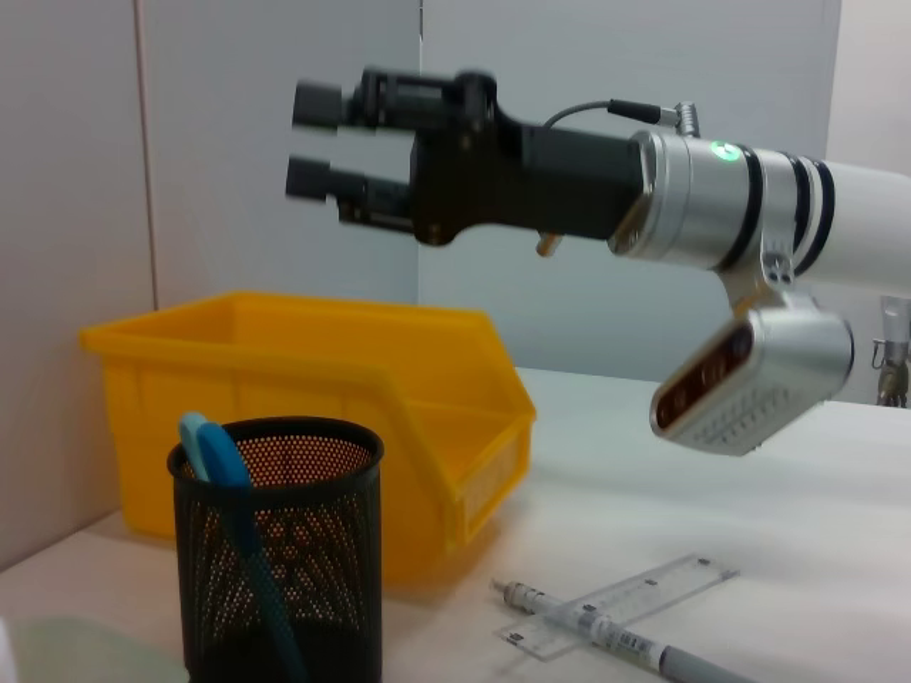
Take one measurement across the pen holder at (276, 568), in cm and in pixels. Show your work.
True span ~ 7.6 cm
Opposite edges: (177, 547), (381, 550)
Span in the image = sqrt((381 - 177)**2 + (550 - 547)**2) = 204 px
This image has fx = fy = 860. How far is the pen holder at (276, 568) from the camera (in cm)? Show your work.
Depth = focal length * true span / span in the image = 860 * 7.6 / 204 = 32.0 cm
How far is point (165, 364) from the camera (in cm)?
45.1
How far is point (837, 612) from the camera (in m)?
0.425
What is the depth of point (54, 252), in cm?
47.3
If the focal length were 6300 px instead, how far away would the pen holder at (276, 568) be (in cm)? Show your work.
Depth = focal length * true span / span in the image = 6300 * 7.6 / 204 = 234.7 cm
